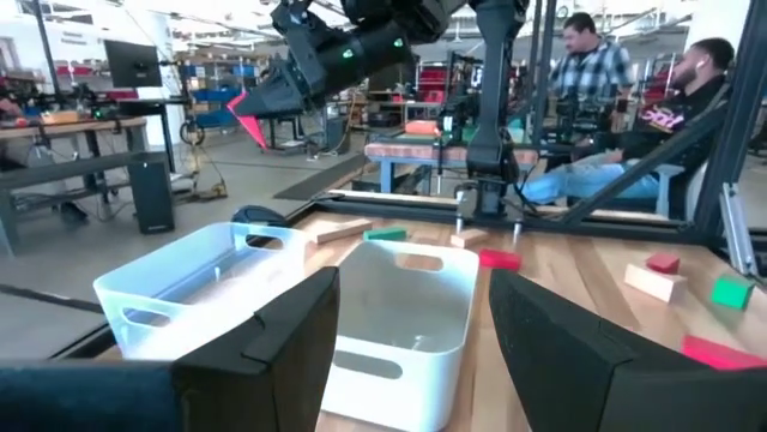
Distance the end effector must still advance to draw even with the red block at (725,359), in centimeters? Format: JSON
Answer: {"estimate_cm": 18.5}
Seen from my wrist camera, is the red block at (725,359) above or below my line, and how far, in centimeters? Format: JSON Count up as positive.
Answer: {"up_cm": -17.9}
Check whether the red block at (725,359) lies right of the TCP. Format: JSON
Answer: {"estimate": true}
